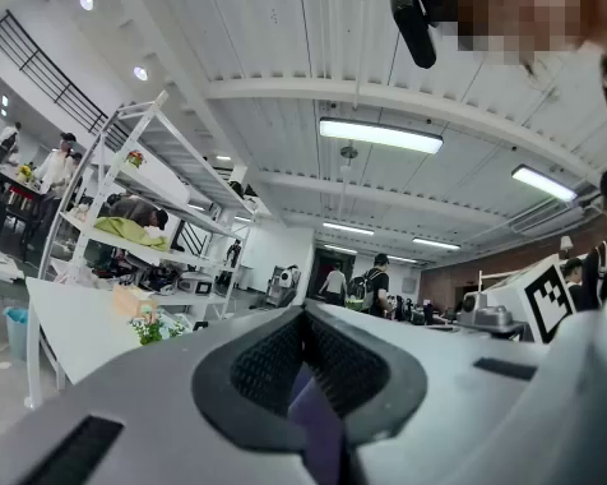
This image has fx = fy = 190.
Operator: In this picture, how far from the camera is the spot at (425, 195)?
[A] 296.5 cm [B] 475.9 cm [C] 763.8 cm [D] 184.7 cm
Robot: [A]
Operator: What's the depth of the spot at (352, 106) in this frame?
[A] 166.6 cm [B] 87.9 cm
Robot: [A]
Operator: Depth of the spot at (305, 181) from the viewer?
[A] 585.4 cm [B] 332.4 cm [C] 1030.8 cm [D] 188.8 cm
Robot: [B]
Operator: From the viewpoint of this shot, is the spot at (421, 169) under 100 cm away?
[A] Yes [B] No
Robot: [B]
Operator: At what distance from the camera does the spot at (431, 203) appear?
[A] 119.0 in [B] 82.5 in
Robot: [A]
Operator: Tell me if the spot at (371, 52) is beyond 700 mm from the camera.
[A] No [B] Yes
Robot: [B]
